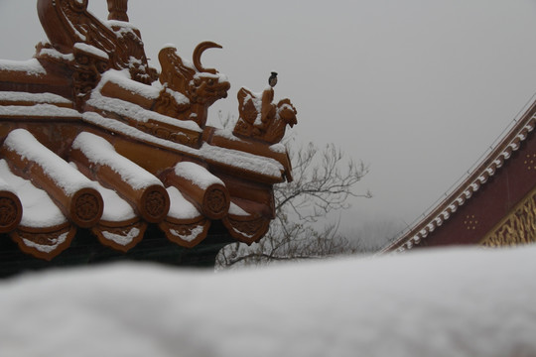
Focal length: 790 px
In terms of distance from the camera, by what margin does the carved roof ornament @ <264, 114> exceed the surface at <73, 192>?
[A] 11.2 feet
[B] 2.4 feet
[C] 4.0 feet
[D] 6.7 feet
B

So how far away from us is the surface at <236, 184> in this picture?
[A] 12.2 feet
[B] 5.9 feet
A

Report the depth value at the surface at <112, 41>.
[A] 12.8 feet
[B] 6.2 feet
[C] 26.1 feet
A

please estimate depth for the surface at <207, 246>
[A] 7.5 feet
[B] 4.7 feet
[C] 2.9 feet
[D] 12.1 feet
D

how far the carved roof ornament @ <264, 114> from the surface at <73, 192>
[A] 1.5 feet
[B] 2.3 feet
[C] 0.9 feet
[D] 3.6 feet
D

